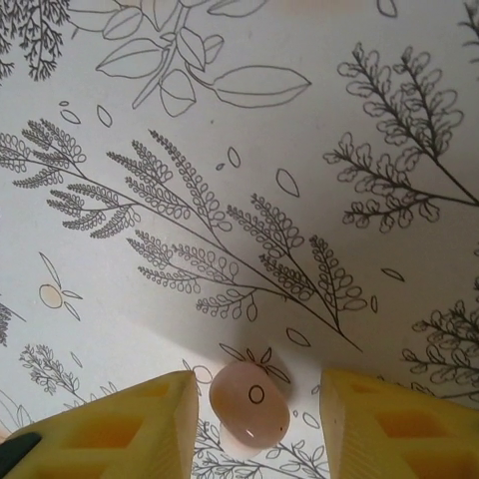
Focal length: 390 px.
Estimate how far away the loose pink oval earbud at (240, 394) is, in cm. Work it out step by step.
Physical size ≈ 2.2 cm
Edge pixels: (219, 370), (280, 440)
Size in pixels = √((280 − 219)² + (440 − 370)²) = 93 px
Distance from the camera = focal length × physical size / size in pixels = 390 × 2.2 / 93 = 9.2 cm
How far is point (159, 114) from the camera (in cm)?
8.9
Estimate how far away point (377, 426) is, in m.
0.064
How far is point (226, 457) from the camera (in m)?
0.112
